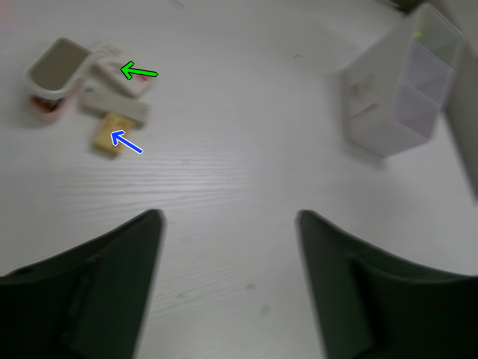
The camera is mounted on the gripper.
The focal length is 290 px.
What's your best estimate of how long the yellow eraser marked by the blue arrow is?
34 millimeters.
